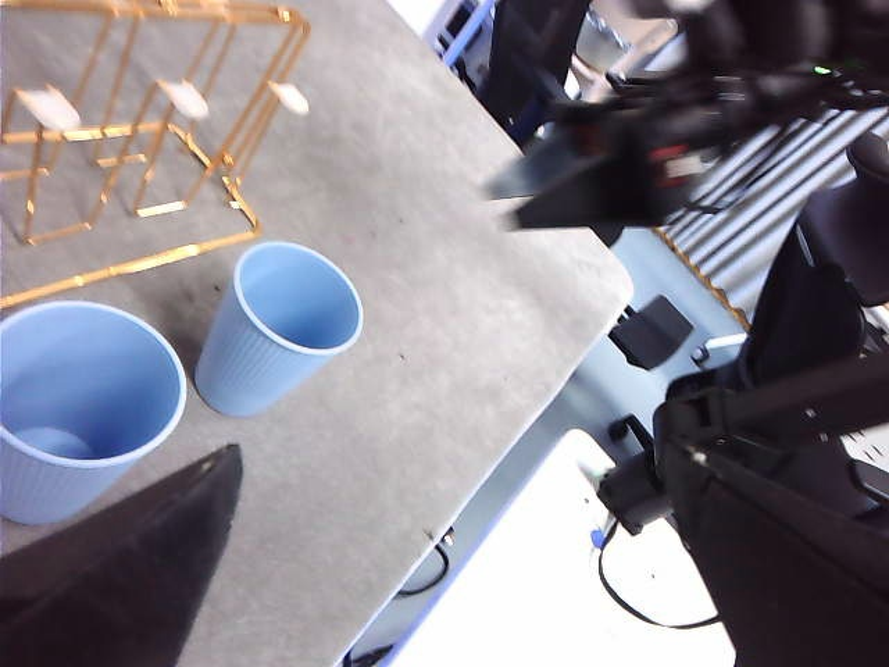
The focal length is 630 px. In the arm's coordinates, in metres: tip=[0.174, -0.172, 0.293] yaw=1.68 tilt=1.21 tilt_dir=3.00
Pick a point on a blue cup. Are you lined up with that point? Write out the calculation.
Blue cup: pixel (288, 316)
Going straight down, the gripper lands: below the image
Offset right in the image ≈ 0.007 m
Offset up in the image ≈ 0.249 m
Image right, in the arm's axes = (cos(yaw), sin(yaw)) = (cos(1.68), sin(1.68)) = (-0.109, 0.994)
Image up, in the arm's axes = (-sin(yaw), cos(yaw)) = (-0.994, -0.109)
Move = offset right · image right + offset up · image up = 0.007 · (-0.109, 0.994) + 0.249 · (-0.994, -0.109) = (-0.248, -0.020) m
Target = tip + move = (0.174, -0.172) + (-0.248, -0.020) = (-0.074, -0.192) m
Length of the move = √((-0.248)² + (-0.020)²) = 0.249 m
Lined up (within 0.02 m)? 0.249 ≥ 0.02, so no
